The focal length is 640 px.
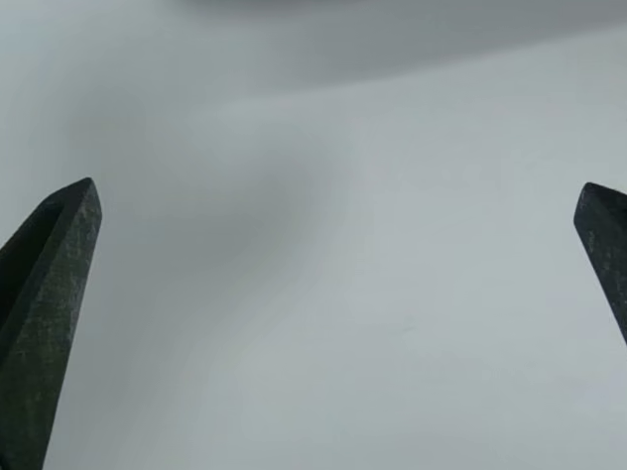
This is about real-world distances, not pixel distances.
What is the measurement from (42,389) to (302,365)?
0.764 feet

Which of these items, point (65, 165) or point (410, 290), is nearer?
point (410, 290)

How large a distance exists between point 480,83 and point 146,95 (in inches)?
7.05

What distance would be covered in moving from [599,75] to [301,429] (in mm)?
219

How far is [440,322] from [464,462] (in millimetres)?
64

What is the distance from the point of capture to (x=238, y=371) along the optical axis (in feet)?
1.060

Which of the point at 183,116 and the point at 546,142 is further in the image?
the point at 183,116

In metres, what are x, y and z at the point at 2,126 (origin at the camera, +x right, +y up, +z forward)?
(-0.186, 0.065, 0.373)

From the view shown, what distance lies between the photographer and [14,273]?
9.1 centimetres

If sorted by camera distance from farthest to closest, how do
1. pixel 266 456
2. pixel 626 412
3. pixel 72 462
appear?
1. pixel 72 462
2. pixel 266 456
3. pixel 626 412

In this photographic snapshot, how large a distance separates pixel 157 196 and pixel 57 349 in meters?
0.256

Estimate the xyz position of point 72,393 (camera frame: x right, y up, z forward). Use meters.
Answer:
(-0.131, -0.086, 0.344)

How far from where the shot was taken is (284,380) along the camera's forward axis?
31.7cm

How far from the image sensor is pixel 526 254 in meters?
0.297

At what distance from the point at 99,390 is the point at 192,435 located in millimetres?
58

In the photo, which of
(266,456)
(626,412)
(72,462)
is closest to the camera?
(626,412)

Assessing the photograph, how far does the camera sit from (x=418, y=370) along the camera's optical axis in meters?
0.303

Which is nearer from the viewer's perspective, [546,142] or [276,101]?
[546,142]

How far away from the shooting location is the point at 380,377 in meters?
0.307

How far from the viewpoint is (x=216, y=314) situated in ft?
1.080

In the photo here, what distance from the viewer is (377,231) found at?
315 millimetres

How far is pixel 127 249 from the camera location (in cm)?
34.5

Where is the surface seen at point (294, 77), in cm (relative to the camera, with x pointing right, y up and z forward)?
(-1.0, 8.2, 33.3)
